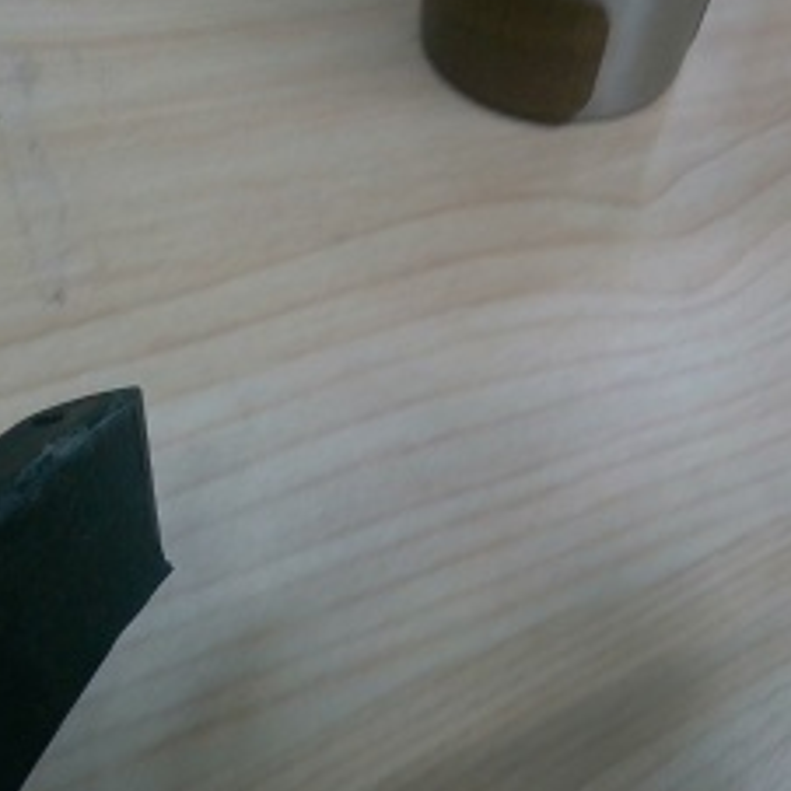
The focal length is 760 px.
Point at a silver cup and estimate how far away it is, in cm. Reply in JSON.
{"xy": [565, 36], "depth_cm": 15.8}
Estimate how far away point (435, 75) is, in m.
0.186
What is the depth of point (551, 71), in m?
0.165
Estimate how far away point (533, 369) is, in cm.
14.5
